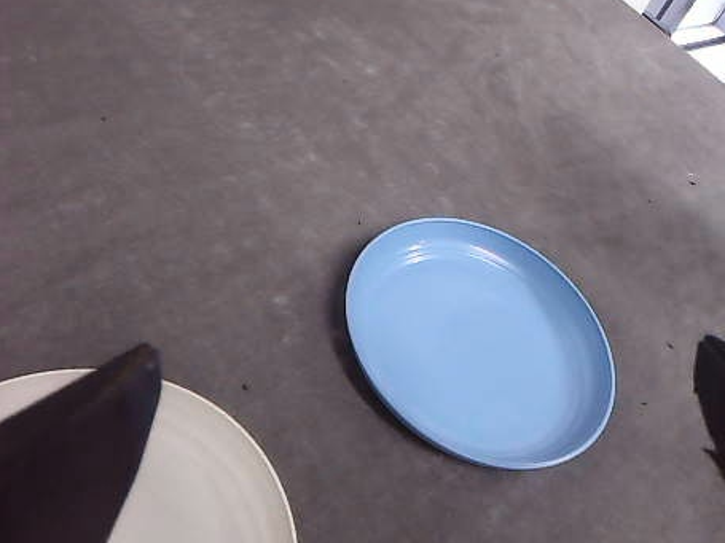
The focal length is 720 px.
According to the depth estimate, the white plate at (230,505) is 37.0cm from the camera.
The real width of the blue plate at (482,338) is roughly 19.7cm.
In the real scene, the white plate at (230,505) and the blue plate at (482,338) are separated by 20.4cm, point to point.
